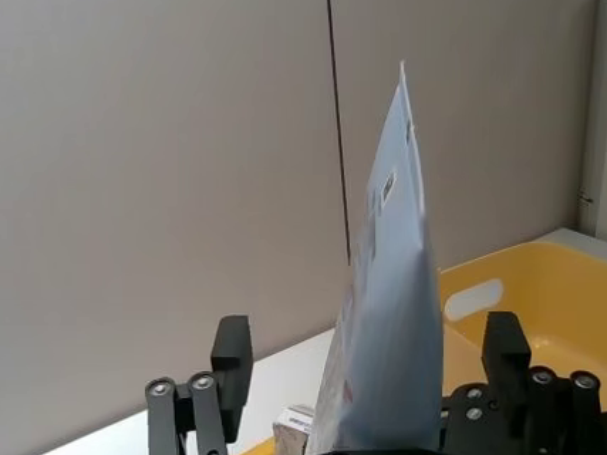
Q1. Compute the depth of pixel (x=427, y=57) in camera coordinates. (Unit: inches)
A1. 24.8 inches

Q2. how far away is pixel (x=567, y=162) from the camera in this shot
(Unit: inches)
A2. 34.1 inches

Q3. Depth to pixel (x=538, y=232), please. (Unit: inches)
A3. 34.6 inches

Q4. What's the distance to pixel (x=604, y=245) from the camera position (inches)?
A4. 33.2 inches

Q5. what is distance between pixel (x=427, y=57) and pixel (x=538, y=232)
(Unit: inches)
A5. 15.7 inches

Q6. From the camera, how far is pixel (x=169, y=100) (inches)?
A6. 19.3 inches

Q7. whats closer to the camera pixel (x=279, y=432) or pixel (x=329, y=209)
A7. pixel (x=279, y=432)

